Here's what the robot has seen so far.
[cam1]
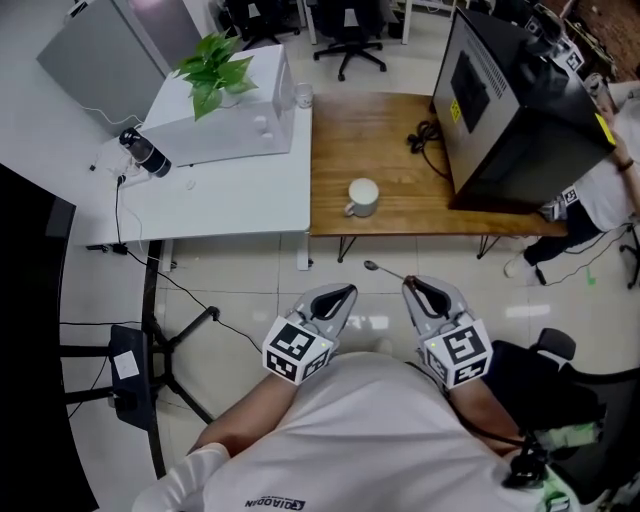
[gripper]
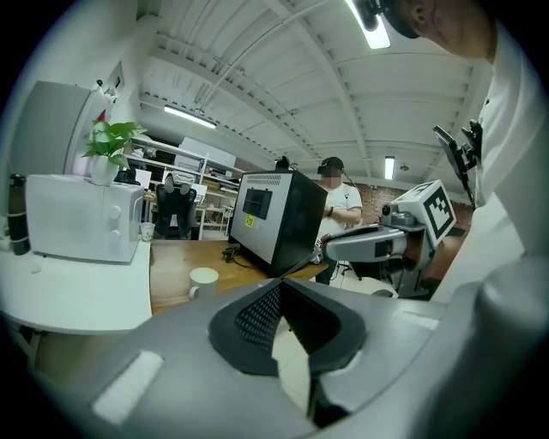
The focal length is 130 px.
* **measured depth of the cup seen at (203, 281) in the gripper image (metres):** 0.30
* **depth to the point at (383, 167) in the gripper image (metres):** 2.99
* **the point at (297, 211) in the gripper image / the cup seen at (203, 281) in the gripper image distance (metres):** 0.43
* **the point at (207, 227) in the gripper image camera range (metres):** 3.43
